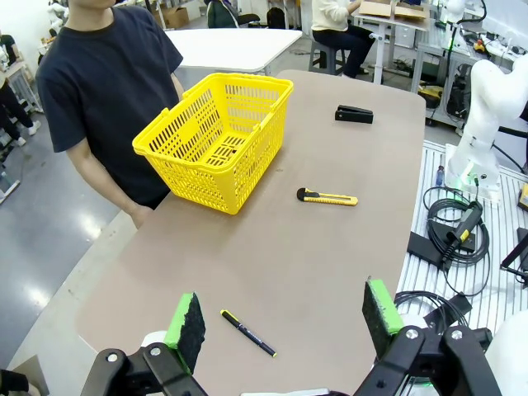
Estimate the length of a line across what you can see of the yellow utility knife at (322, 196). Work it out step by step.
Actual span: about 14.5 cm
Edge pixels: (297, 193), (357, 201)
Span in the image = sqrt((357 - 297)^2 + (201 - 193)^2) = 61 px
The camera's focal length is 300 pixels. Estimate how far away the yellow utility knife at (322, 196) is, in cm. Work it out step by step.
Distance = focal length * actual span / span in the image = 300 * 14.5 / 61 = 71.3 cm
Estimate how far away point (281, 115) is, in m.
0.71
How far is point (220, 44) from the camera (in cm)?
149.3
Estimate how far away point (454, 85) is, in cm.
212.7
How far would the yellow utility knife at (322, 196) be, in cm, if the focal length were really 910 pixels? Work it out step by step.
Distance = focal length * actual span / span in the image = 910 * 14.5 / 61 = 216.3 cm
